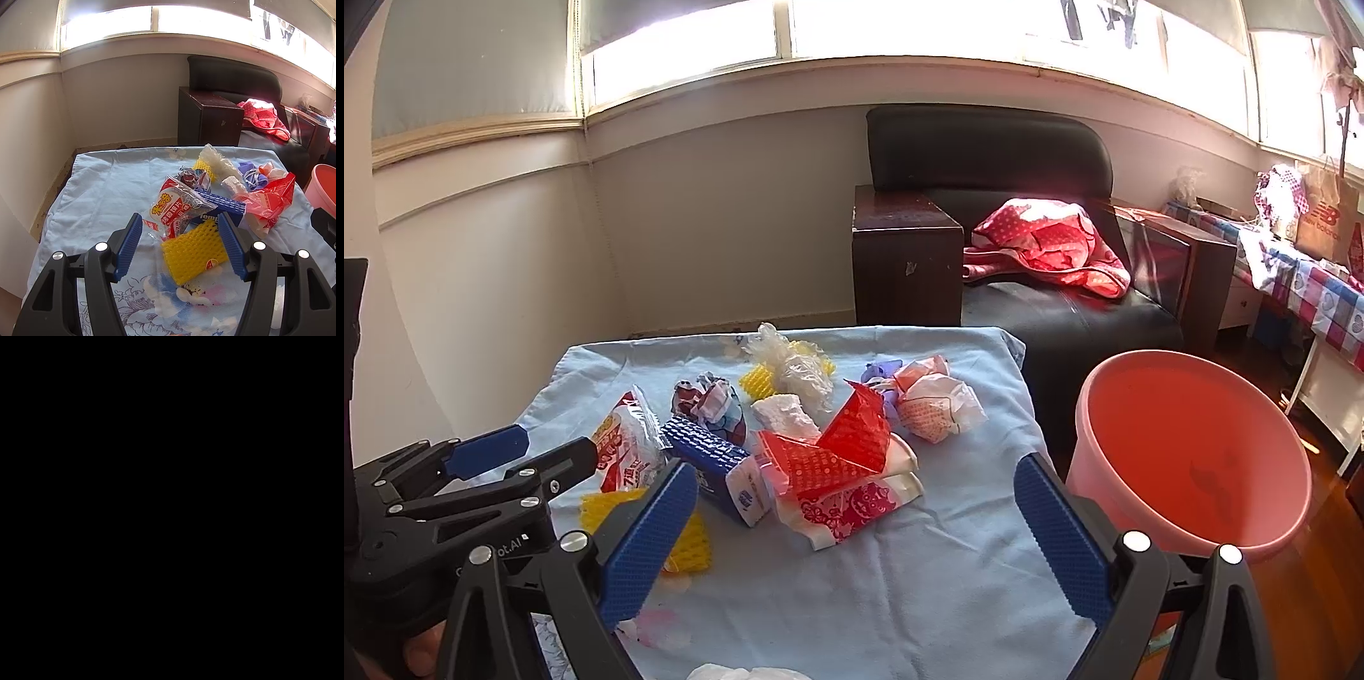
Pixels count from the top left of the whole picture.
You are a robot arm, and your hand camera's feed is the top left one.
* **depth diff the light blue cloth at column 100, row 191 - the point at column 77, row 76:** -66 cm
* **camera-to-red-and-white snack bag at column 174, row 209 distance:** 17 cm
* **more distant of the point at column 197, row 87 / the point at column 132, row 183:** the point at column 197, row 87
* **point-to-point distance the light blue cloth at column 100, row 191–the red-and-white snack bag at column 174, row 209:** 18 cm
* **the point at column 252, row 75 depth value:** 93 cm
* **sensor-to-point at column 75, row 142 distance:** 128 cm
